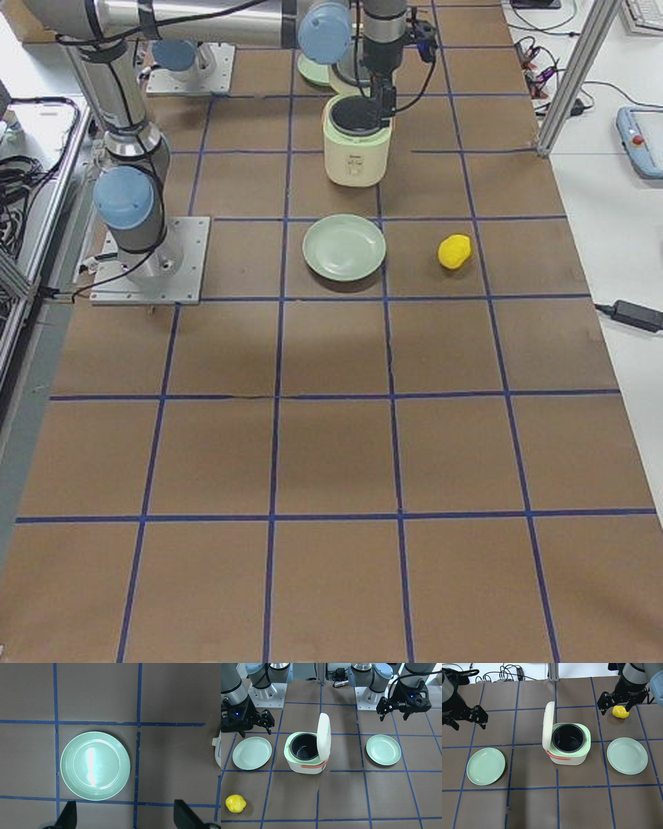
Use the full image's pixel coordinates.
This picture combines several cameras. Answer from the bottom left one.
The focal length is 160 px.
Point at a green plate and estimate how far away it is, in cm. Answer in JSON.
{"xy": [95, 770], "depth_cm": 48.3}
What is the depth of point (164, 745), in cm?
46.6
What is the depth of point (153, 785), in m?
0.48
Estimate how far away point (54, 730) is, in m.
0.48
